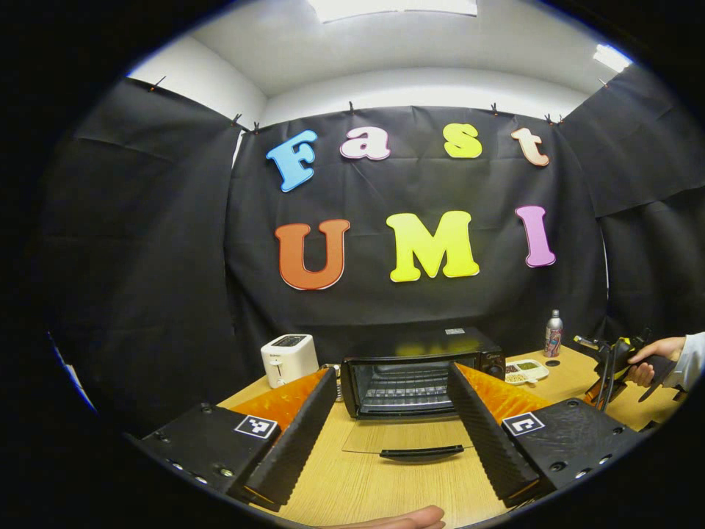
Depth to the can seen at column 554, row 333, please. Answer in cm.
48.2 cm

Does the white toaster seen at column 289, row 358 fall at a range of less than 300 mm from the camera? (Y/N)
N

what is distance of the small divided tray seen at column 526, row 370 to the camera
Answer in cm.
44.2 cm

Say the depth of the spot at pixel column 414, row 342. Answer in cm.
47.6 cm

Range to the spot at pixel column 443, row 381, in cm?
48.4 cm

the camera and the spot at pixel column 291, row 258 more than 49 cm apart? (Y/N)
Y

